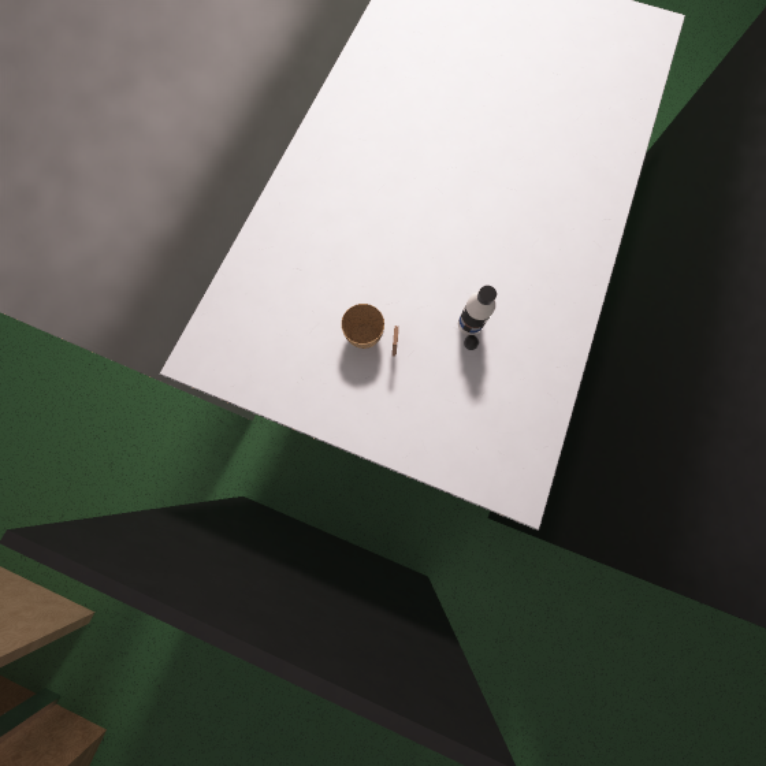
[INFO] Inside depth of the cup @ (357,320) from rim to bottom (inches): 2.3
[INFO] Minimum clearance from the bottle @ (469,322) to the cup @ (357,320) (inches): 5.8
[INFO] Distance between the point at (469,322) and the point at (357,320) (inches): 8.4
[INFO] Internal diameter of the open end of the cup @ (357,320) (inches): 3.0
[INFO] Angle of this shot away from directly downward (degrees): 14
